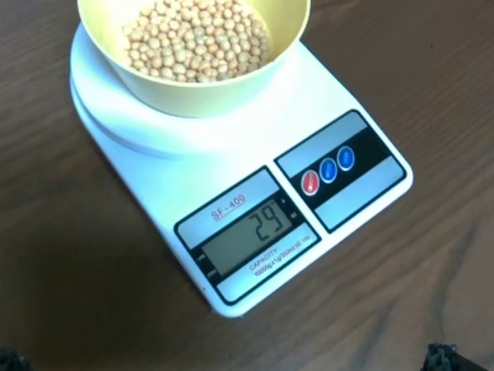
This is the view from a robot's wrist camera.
Before I do anything, I need to know how wide the display is. Answer: 0.020 m
What's the biggest dimension of the display? Answer: 0.051 m
Please tell me the depth of the display as seen from the camera. Answer: 0.239 m
How far does the white scale lie from the point of view of this shot? Answer: 0.244 m
